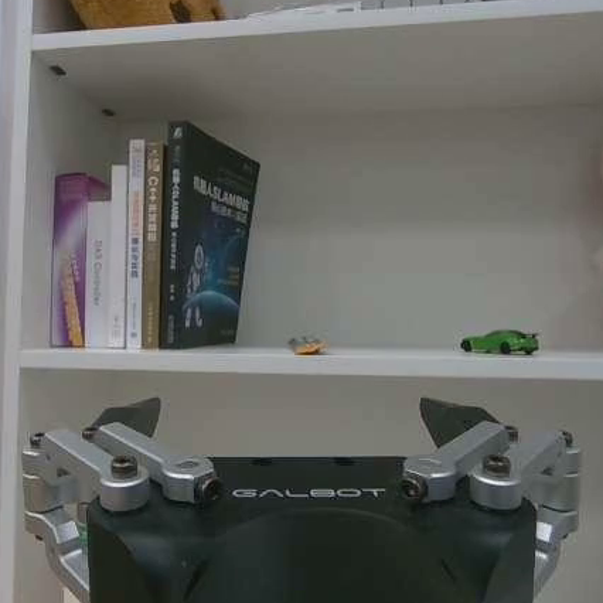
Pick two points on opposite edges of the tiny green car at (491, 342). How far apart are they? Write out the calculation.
True size ≈ 7.5 cm
Edge pixels: (462, 342), (537, 342)
Size in the image = 537 - 462 = 75 px
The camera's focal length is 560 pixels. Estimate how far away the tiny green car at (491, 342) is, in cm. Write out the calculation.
Distance = focal length × true size / size in the image = 560 × 7.5 / 75 = 56.0 cm
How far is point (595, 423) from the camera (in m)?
0.715
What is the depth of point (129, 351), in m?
0.582
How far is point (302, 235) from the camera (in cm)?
78.5
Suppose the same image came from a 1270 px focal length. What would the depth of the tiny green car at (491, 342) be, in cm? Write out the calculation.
Distance = focal length × true size / size in the image = 1270 × 7.5 / 75 = 127.0 cm
